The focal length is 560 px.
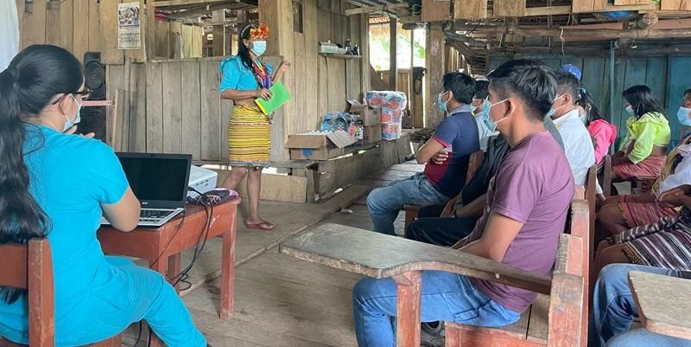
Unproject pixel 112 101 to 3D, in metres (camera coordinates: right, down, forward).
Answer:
(-2.61, -0.80, 6.32)

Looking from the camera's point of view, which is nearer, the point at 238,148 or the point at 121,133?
the point at 238,148

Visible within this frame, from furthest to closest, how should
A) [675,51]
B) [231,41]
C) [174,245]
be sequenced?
[231,41]
[675,51]
[174,245]

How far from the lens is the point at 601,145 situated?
4344 mm

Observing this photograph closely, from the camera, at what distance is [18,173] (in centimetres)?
161

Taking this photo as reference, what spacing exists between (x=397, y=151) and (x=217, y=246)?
4957 mm

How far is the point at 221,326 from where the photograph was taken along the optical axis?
2.84m

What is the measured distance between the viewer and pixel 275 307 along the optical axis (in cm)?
309

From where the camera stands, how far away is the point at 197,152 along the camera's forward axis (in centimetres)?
643

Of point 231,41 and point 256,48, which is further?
point 231,41

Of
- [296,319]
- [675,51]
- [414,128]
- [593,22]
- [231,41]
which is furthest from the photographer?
[414,128]

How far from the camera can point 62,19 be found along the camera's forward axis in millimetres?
6684

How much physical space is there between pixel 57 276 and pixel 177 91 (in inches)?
196

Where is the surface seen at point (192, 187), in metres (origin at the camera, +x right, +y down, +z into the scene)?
(-0.71, 0.06, 2.61)

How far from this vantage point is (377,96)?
7.97 meters

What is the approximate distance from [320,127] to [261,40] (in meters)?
2.59

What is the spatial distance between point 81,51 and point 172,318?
5.64 metres

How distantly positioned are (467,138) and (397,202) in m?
0.69

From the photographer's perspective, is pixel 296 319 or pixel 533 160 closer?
pixel 533 160

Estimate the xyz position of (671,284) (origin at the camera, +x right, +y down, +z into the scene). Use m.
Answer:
(0.75, 0.25, 1.30)

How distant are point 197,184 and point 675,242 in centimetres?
221

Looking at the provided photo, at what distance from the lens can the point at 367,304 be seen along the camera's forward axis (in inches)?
77.2

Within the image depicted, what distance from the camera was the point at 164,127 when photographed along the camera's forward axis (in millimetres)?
6512
